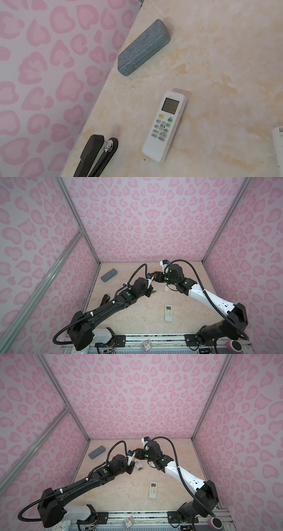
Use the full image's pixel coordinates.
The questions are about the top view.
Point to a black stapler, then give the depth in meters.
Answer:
[93,166], 0.530 meters

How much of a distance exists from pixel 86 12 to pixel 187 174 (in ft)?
1.748

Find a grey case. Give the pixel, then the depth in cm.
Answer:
[142, 47], 57.4 cm

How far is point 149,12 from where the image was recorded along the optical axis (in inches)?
26.67

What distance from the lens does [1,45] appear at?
58.4 centimetres

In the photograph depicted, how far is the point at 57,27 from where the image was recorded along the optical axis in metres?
0.657

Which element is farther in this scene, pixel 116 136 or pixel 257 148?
pixel 116 136

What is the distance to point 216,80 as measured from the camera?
0.424m

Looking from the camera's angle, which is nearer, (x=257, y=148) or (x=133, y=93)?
(x=257, y=148)

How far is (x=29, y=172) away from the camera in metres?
0.677

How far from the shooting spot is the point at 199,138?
401 mm

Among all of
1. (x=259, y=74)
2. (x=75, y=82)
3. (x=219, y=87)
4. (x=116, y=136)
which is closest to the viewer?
(x=259, y=74)

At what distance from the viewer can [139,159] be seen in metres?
0.479

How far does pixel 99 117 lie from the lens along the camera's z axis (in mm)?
635

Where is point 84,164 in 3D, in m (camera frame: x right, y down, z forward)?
(-0.123, 0.157, 0.517)

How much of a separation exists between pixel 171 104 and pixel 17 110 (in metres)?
0.430

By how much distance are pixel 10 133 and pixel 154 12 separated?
19.83 inches

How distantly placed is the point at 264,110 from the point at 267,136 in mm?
38

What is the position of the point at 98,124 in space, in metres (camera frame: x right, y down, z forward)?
(-0.113, 0.090, 0.624)
